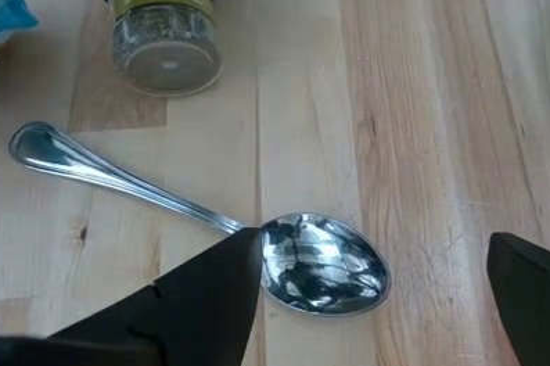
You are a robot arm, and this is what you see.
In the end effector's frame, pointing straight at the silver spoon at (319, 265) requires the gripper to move down.
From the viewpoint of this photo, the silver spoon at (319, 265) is 0.175 m away.
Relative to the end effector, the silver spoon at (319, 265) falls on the left.
